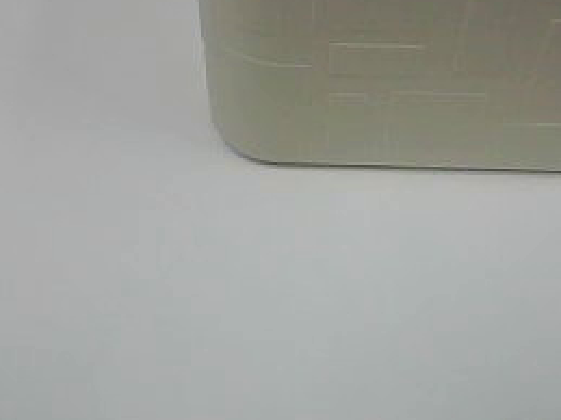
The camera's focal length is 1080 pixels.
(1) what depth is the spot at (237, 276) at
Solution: 17.8 in
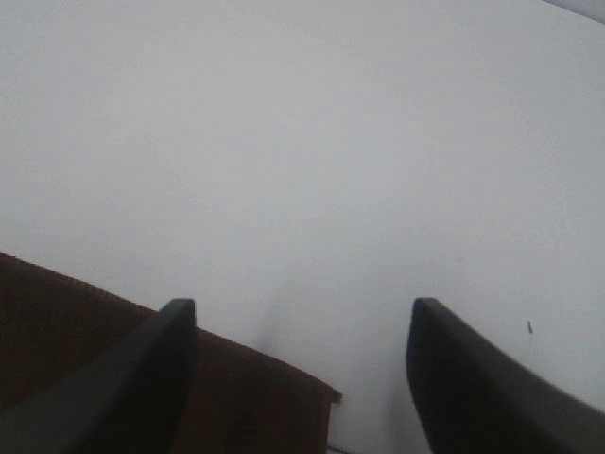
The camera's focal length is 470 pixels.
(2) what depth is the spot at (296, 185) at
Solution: 11.2 in
